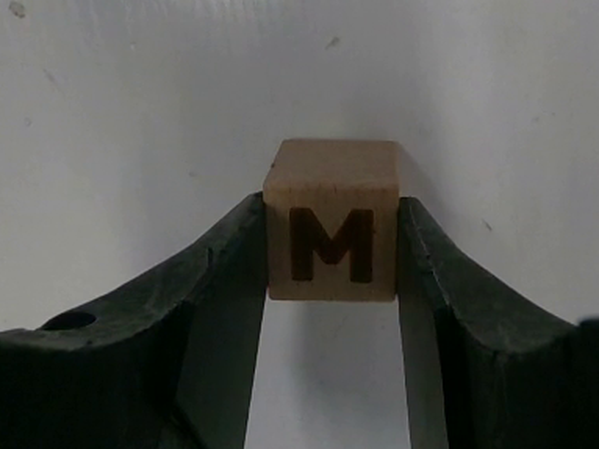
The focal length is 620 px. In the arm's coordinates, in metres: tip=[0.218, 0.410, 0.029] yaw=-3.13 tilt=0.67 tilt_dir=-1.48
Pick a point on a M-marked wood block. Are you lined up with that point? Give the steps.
M-marked wood block: pixel (330, 191)
Going straight down, the gripper lands at: (333, 210)
Offset right in the image ≈ 0.002 m
Offset up in the image ≈ 0.010 m
Image right, in the arm's axes = (cos(yaw), sin(yaw)) = (cos(-3.13), sin(-3.13)) = (-1.000, -0.012)
Image up, in the arm's axes = (-sin(yaw), cos(yaw)) = (0.012, -1.000)
Move = offset right × image right + offset up × image up = 0.002 × (-1.000, -0.012) + 0.010 × (0.012, -1.000) = (-0.002, -0.010) m
Target = tip + move = (0.218, 0.410) + (-0.002, -0.010) = (0.216, 0.400) m
Distance to move = √((-0.002)² + (-0.010)²) = 0.010 m
Lined up (within 0.02 m)? 0.010 < 0.02, so yes
